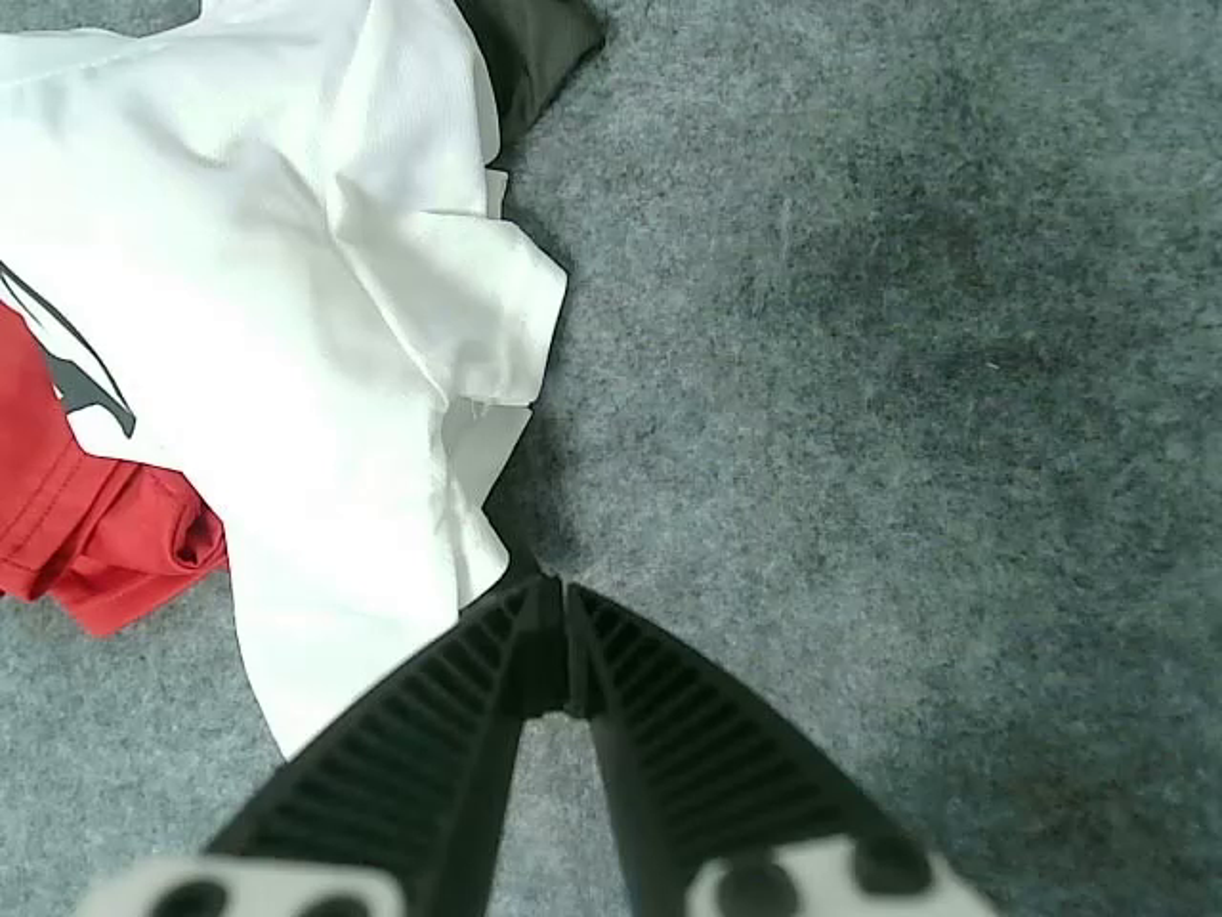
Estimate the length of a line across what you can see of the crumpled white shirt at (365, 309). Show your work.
True span ≈ 14.8 cm
Opposite edges: (71, 423), (534, 245)
Apparent span = sqrt((534 - 71)^2 + (423 - 245)^2) = 496 px
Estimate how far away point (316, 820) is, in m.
0.08
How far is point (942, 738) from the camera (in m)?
0.25
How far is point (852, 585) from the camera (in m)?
0.26
